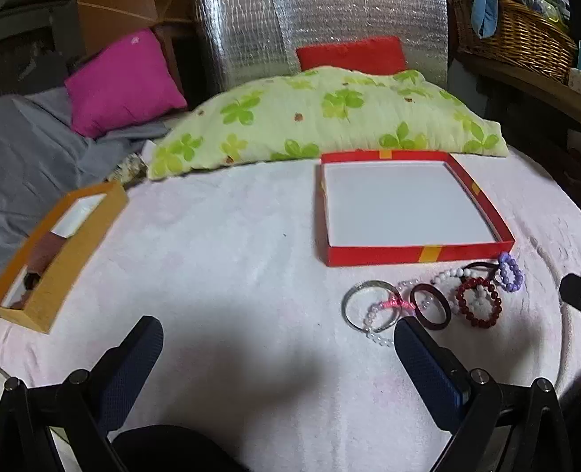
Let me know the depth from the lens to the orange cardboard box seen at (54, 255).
336 mm
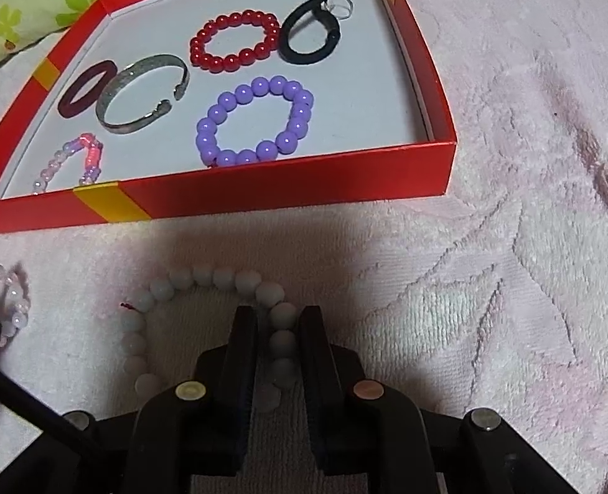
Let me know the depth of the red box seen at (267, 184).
137 mm
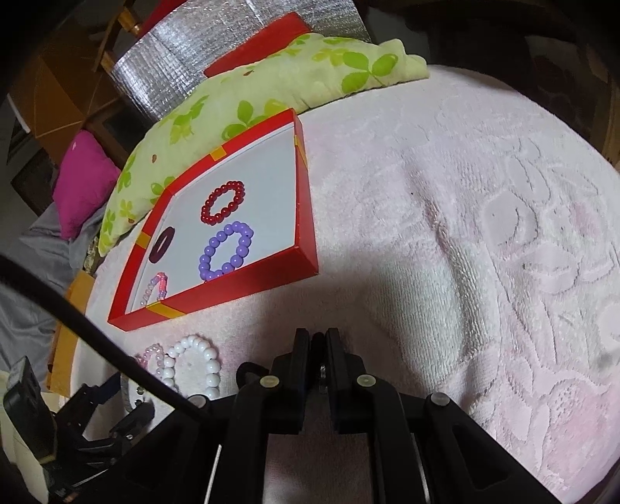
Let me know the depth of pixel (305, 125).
298 mm
